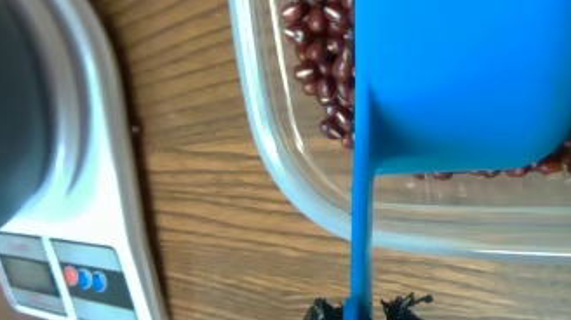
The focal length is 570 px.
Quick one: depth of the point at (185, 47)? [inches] approx. 11.3 inches
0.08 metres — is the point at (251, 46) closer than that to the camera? no
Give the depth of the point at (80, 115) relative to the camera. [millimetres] approx. 305 millimetres
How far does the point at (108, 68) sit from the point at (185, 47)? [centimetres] approx. 4.6 centimetres
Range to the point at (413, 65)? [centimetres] approx. 10.4 centimetres
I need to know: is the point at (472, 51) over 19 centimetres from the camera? no
